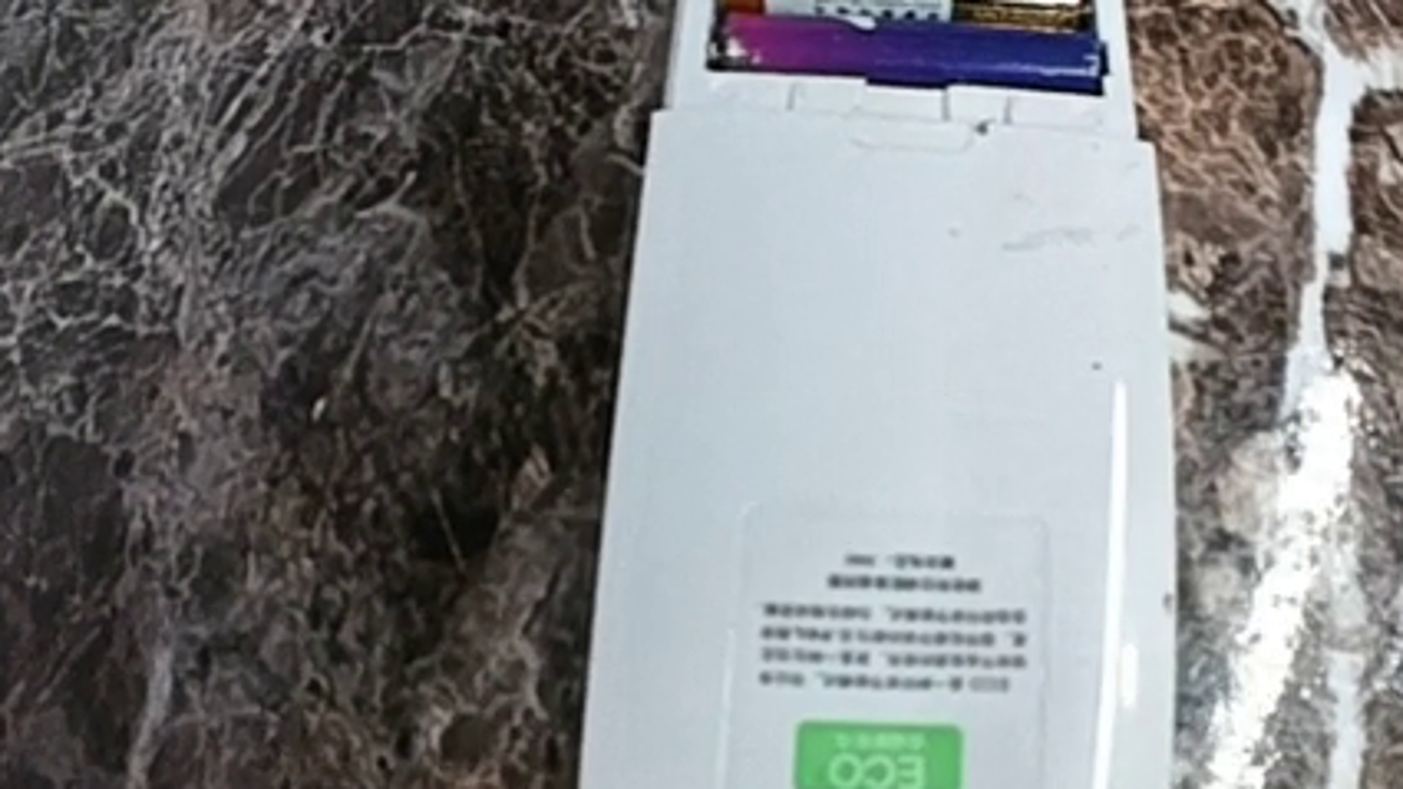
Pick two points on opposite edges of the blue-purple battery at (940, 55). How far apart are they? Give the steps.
Physical size ≈ 4.3 cm
Edge pixels: (720, 46), (1103, 62)
Apparent size = sqrt((1103 - 720)^2 + (62 - 46)^2) = 383 px
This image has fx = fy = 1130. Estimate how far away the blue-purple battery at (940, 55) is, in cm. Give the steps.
Depth = focal length * physical size / apparent size = 1130 * 4.3 / 383 = 12.7 cm
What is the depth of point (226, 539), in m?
0.122
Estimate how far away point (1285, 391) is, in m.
0.123
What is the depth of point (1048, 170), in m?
0.113
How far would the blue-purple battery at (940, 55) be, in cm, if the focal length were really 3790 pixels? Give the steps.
Depth = focal length * physical size / apparent size = 3790 * 4.3 / 383 = 42.6 cm
